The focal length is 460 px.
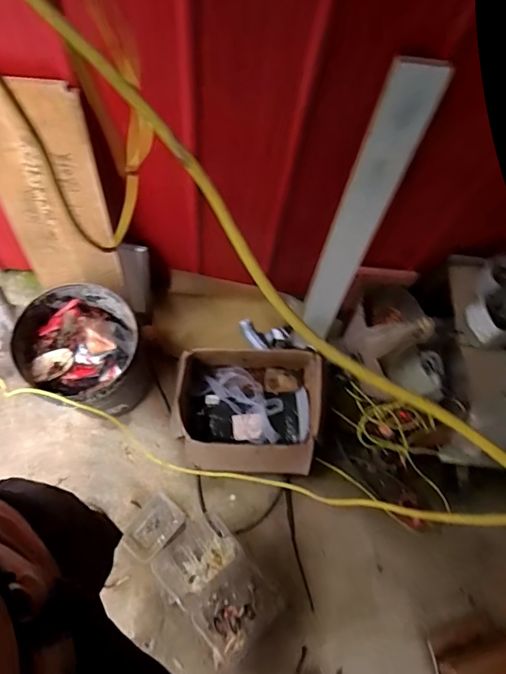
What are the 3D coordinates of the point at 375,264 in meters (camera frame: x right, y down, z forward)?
(0.371, -0.219, 1.379)

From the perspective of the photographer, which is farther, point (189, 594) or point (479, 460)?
point (479, 460)

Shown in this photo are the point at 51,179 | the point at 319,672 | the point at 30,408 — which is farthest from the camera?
the point at 30,408

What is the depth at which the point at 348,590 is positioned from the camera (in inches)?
50.76

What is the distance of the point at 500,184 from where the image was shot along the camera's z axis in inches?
45.47

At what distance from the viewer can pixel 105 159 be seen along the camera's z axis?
922 millimetres

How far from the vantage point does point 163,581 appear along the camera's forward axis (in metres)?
1.190

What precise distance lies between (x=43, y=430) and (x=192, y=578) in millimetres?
608

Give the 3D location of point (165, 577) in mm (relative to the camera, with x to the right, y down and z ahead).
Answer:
(-229, 629, 1193)

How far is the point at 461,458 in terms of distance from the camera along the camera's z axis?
1.406 meters

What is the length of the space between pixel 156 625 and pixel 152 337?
31.55 inches

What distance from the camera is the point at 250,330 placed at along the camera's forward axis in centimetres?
150.5

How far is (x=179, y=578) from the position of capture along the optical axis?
120.4cm

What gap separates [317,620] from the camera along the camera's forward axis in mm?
1255

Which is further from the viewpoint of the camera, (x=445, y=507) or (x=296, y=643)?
(x=445, y=507)

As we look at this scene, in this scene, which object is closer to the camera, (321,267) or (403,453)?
(321,267)

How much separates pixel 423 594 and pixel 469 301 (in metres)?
0.858

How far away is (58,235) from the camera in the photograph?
1143mm

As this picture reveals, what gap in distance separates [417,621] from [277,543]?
17.80 inches

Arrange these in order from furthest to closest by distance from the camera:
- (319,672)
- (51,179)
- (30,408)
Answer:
(30,408)
(319,672)
(51,179)

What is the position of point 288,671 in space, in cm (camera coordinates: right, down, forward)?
(9.2, 87.5, 119.2)

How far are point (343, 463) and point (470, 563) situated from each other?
17.40 inches

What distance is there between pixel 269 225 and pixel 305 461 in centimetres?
63.6
